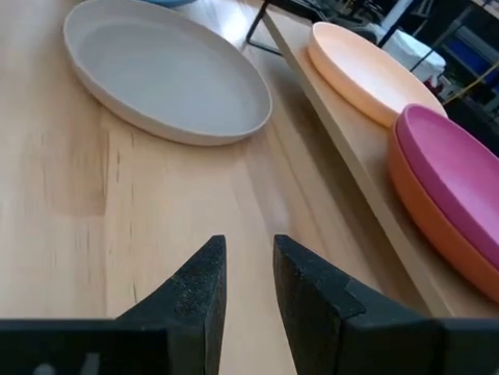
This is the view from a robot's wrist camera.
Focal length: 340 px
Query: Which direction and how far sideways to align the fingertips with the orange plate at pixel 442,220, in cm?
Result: 11.8cm right.
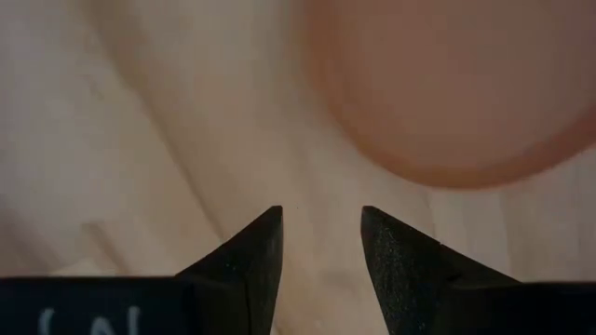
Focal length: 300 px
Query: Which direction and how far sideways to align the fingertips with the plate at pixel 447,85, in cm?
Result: 7.1cm right.
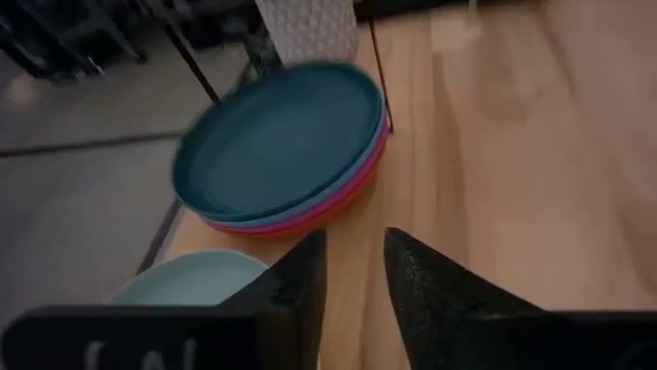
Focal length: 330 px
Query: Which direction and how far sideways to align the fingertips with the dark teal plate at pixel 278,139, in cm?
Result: 6.1cm left.
